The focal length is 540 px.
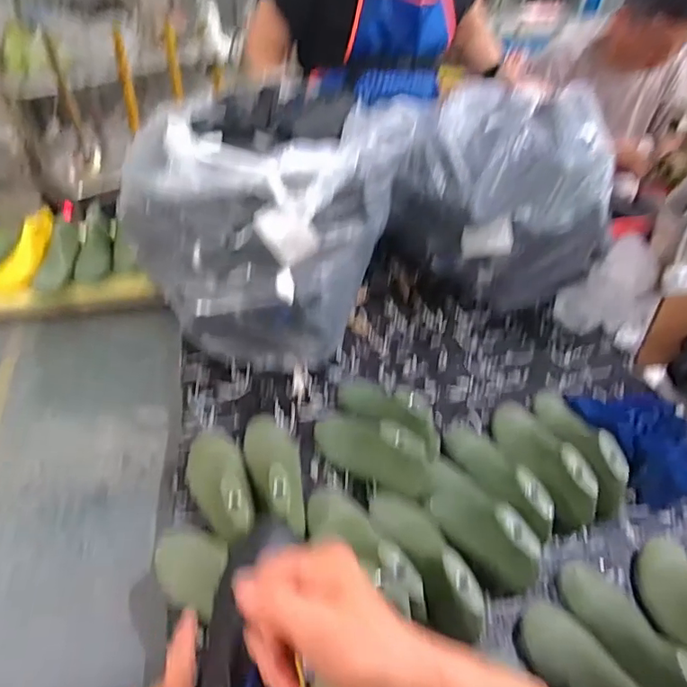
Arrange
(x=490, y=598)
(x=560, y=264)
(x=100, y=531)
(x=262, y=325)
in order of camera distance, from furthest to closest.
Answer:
1. (x=560, y=264)
2. (x=262, y=325)
3. (x=100, y=531)
4. (x=490, y=598)

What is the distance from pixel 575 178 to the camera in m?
0.922

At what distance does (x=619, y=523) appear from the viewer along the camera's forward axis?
0.722m

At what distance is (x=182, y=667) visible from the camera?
14.48 inches

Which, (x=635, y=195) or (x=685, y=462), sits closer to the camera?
(x=685, y=462)

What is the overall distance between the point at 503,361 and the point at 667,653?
0.499m

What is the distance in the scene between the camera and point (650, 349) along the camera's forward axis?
95.1cm

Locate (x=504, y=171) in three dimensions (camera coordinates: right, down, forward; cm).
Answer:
(27.3, -29.1, 91.1)

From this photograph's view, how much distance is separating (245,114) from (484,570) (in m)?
0.787

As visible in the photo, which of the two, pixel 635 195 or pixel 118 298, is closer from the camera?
pixel 118 298

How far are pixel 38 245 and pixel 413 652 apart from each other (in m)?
1.084

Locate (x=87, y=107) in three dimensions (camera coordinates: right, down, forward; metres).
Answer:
(-0.823, -0.759, 1.735)

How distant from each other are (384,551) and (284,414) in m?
0.307

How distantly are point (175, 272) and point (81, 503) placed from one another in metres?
0.360

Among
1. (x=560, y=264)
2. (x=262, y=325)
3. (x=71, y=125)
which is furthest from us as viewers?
(x=71, y=125)

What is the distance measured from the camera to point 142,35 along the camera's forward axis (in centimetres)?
239.4

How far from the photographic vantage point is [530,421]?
795 millimetres

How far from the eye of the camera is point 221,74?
161.8 centimetres

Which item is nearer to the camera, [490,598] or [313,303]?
[490,598]

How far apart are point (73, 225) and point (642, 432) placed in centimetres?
112.6

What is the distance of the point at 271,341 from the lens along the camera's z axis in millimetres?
874

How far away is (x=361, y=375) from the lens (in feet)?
3.001

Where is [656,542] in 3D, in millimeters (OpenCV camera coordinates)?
(406, 258, 699)
